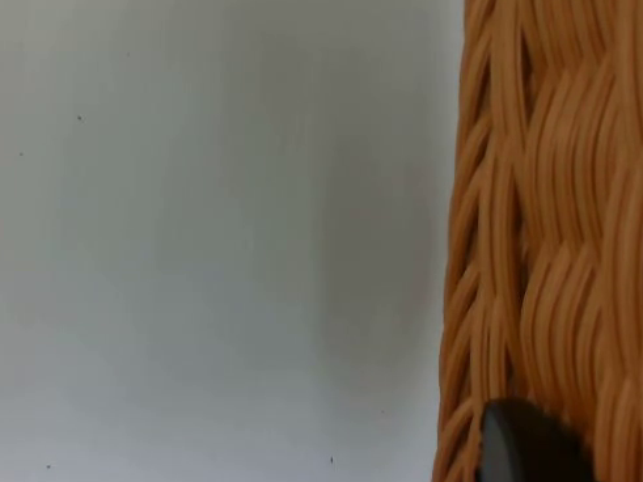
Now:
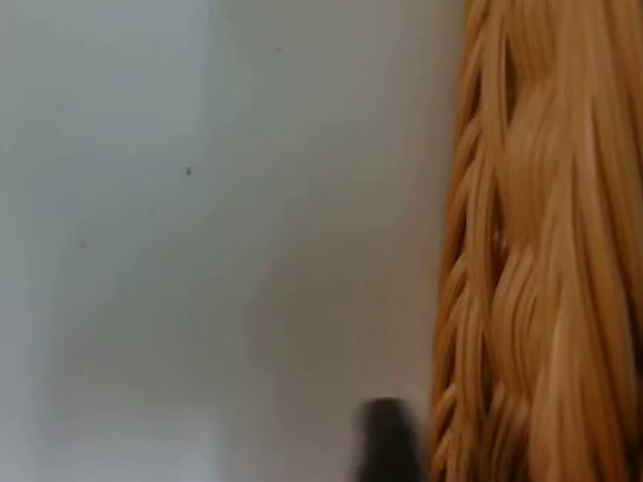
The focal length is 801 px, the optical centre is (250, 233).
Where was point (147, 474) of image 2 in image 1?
[55, 288]
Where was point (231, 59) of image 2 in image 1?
[98, 53]
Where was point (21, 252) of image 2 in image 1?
out of view
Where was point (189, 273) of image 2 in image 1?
[77, 173]
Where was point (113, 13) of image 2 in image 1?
[31, 25]
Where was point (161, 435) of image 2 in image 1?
[63, 266]
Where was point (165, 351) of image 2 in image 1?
[64, 217]
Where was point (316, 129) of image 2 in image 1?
[148, 93]
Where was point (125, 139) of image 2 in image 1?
[39, 95]
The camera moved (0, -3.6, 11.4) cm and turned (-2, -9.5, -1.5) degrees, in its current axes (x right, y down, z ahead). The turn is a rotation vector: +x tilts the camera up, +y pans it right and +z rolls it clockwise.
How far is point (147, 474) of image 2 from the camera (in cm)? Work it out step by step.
Match in image 1: (55, 288)
Lens distortion: small
With the camera's turn undone = (55, 288) rotated by (2, 9.5, 1.5) degrees = (191, 256)
Parallax in y = 256 - 474 = -218 px
Pixels from centre = 256 - 233 = 23 px
Depth = (focal length × move down - pixels from centre × move ahead) / parallax = (801 × (-3.6) - 23 × 11.4) / (-218) = (-2883.6 - 262.2) / (-218) = -3145.8 / (-218) = 14.4 cm
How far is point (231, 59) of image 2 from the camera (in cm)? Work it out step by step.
Match in image 1: (98, 53)
Lens distortion: small
With the camera's turn undone = (98, 53) rotated by (2, 9.5, 1.5) degrees = (237, 24)
Parallax in y = 24 - 59 = -35 px
Pixels from centre = 24 - 233 = -209 px
Depth = (focal length × move down - pixels from centre × move ahead) / parallax = (801 × (-3.6) - (-209) × 11.4) / (-35) = (-2883.6 - (-2382.6)) / (-35) = -501 / (-35) = 14.3 cm
